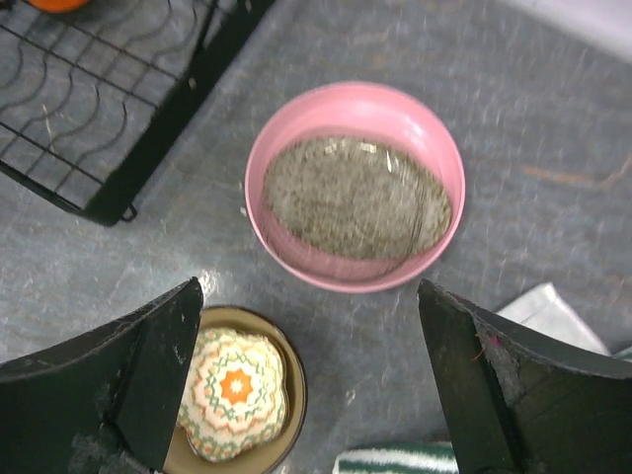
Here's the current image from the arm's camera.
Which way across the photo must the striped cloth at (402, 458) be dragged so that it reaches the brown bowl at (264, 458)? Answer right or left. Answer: Left
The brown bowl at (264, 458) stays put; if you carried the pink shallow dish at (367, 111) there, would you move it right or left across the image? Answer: Left
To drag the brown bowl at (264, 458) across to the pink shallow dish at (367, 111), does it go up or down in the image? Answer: Up
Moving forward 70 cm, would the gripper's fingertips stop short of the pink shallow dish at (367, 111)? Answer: No
